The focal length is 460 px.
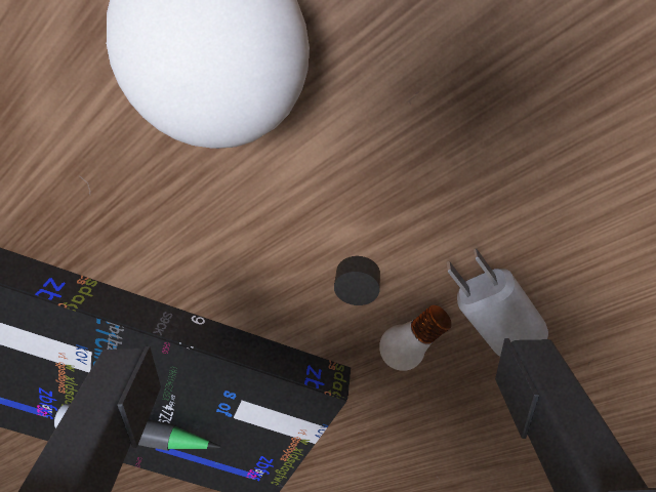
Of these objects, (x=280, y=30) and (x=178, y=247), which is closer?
(x=280, y=30)

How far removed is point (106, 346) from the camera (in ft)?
0.791

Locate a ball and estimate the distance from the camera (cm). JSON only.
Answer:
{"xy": [209, 65], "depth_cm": 11.0}

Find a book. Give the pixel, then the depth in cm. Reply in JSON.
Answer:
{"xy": [195, 368], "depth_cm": 24.3}

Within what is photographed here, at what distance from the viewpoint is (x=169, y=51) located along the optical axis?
0.108m

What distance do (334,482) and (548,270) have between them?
0.242 meters

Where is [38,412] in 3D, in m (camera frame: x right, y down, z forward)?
(-0.186, 0.107, 0.293)

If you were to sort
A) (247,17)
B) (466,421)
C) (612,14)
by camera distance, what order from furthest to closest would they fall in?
(466,421)
(612,14)
(247,17)

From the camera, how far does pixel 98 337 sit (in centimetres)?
23.7

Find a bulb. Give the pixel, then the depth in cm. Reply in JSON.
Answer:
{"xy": [413, 338], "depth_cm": 21.5}

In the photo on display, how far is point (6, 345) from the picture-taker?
0.252 meters

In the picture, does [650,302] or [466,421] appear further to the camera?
[466,421]

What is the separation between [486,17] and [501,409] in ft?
0.707

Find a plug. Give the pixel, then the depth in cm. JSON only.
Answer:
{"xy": [497, 305], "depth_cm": 19.3}

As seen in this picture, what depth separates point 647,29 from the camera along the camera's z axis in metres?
0.142

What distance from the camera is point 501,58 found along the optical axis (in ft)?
0.501

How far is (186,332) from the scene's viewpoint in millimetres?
239

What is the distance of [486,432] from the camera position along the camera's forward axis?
0.932 feet

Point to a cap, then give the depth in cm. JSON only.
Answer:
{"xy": [357, 281], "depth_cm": 20.5}

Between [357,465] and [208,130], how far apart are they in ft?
0.933

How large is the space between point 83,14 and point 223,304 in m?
0.143

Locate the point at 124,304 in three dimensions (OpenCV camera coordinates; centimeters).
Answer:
(-10.6, 3.1, 23.8)
